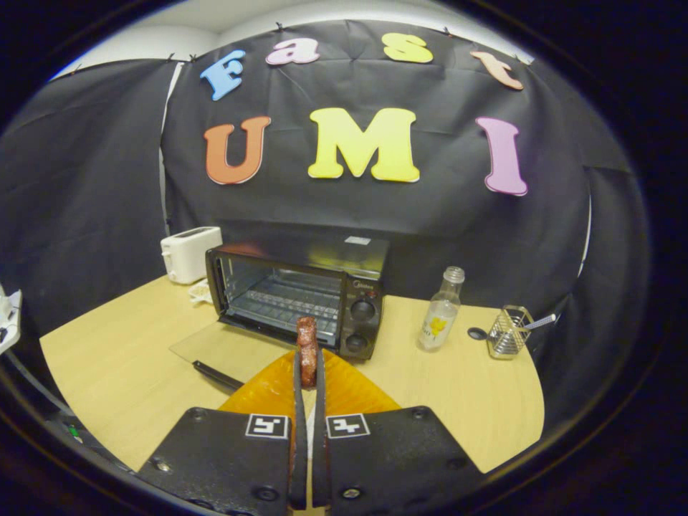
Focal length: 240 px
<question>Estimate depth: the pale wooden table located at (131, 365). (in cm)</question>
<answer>Estimated at 27.7 centimetres.</answer>
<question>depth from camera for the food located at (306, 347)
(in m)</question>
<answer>0.126 metres, roughly.</answer>
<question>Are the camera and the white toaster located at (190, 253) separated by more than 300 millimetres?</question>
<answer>yes</answer>
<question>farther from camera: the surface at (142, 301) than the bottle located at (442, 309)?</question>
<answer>yes</answer>
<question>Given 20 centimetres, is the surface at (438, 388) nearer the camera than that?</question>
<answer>no</answer>
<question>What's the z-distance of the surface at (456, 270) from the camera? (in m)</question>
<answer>It's roughly 0.408 metres from the lens.</answer>
